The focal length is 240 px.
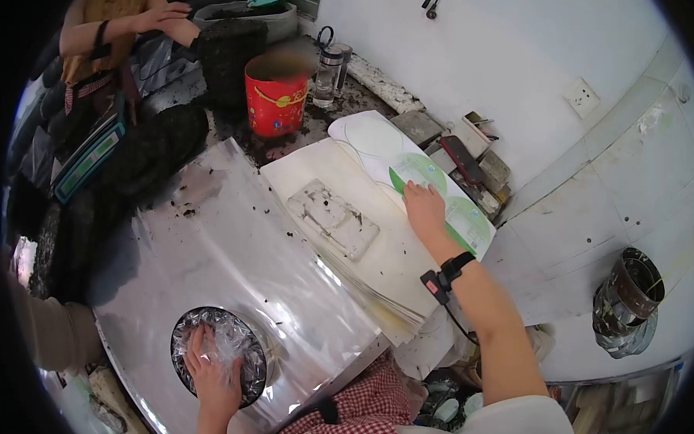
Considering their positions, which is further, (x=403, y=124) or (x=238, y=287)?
(x=403, y=124)

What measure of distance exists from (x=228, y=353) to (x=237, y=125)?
0.586 metres

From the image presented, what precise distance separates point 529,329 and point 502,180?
2.700ft

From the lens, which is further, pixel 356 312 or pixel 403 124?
pixel 403 124

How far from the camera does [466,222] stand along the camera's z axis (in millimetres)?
510

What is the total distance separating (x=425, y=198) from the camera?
453 millimetres

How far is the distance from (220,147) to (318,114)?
0.308 m

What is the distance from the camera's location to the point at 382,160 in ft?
1.791

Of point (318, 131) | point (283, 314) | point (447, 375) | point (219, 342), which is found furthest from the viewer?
point (447, 375)

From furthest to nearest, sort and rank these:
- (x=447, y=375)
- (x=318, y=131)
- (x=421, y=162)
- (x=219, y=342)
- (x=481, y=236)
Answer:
(x=447, y=375)
(x=318, y=131)
(x=421, y=162)
(x=481, y=236)
(x=219, y=342)

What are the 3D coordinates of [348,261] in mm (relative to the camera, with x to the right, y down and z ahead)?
(2, 89, 471)

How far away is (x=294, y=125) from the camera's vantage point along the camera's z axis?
0.602 meters

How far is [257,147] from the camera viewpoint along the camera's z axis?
1.906 ft

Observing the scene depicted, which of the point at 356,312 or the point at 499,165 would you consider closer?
the point at 356,312

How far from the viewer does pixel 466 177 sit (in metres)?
0.593

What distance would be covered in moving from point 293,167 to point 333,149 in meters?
0.123

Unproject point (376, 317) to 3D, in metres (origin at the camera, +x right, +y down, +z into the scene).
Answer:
(0.058, 0.202, 0.441)

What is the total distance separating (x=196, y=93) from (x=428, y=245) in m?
0.896

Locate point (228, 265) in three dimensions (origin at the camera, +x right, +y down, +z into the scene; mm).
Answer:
(-246, 99, 436)

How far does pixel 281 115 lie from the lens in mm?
545

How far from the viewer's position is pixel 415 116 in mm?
693

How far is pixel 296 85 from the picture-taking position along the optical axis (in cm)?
49.1

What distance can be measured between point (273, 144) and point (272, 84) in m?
0.176
